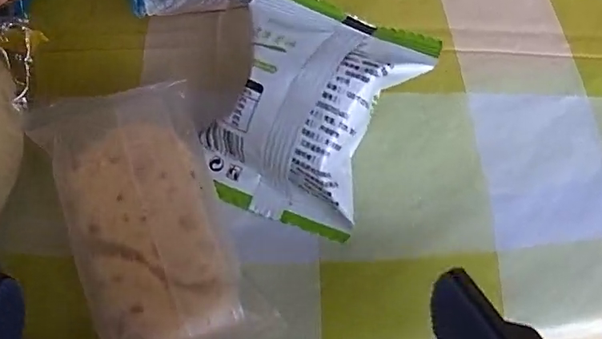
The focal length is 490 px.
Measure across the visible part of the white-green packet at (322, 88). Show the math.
True size ≈ 6.4 cm
Opposite edges: (273, 218), (350, 16)
Apparent size = √((350 - 273)² + (218 - 16)²) = 216 px
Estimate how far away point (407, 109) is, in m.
0.156
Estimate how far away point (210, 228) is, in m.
0.126
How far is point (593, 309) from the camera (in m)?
0.122
